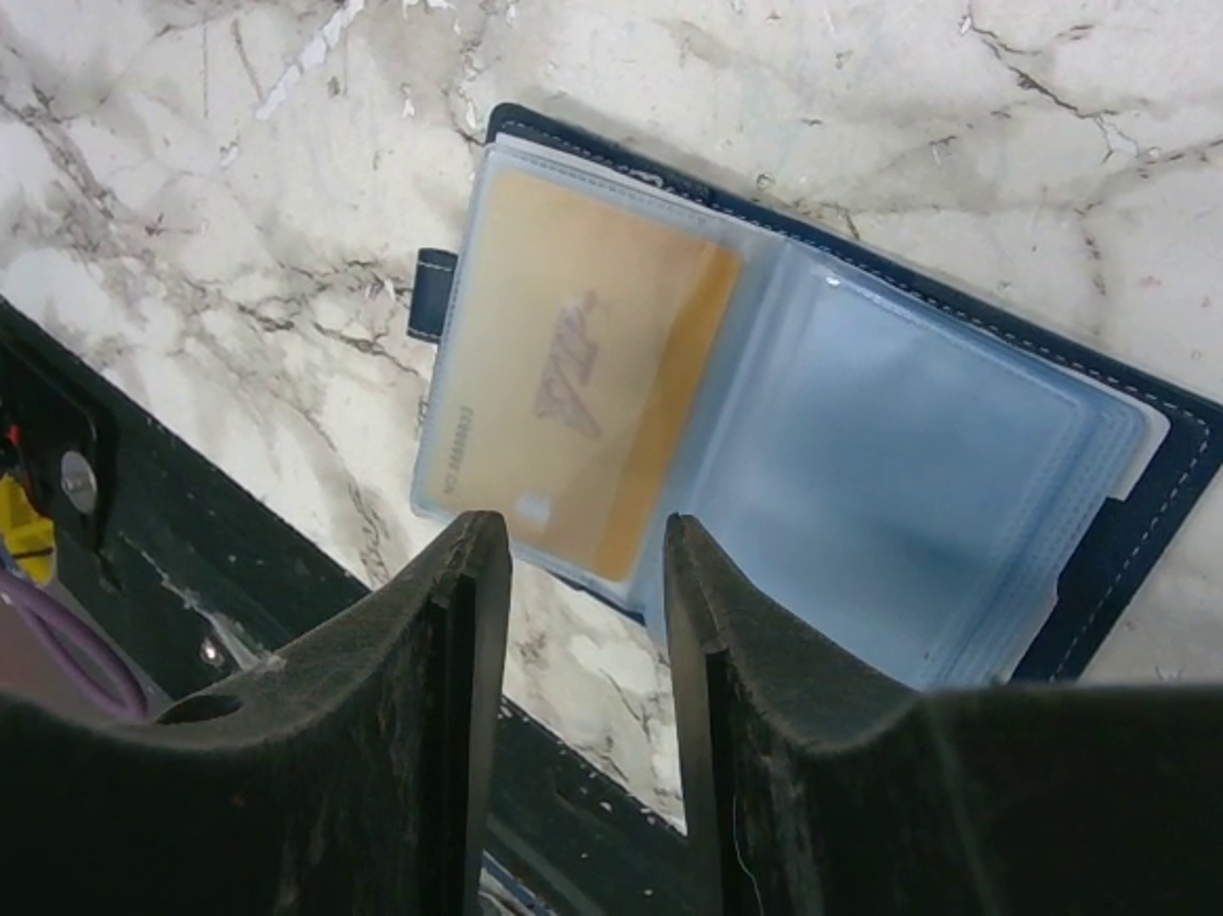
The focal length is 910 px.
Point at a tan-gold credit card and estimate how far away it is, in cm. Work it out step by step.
Location: (599, 286)
Edges: (446, 333), (688, 418)
Span in the image = √((688 − 446)² + (418 − 333)²) = 256 px
Physical span ≈ 5.7 cm
Depth = focal length × physical span ÷ span in the image = 910 × 5.7 ÷ 256 = 20.3 cm
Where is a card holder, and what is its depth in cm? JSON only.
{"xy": [902, 444], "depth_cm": 16.6}
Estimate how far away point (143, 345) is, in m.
0.348
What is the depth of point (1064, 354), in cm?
15.5
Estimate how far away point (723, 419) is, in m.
0.190
